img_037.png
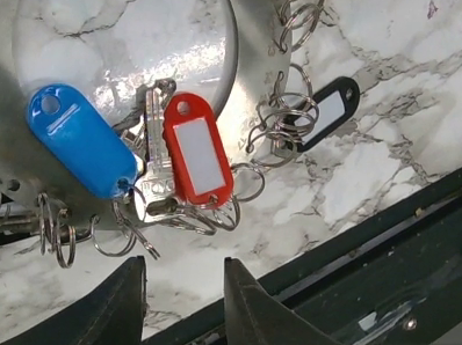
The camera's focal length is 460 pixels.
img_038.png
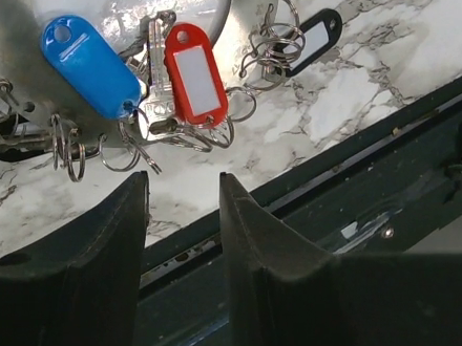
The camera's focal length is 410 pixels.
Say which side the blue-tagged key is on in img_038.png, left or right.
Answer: Left.
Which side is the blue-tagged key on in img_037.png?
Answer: Left.
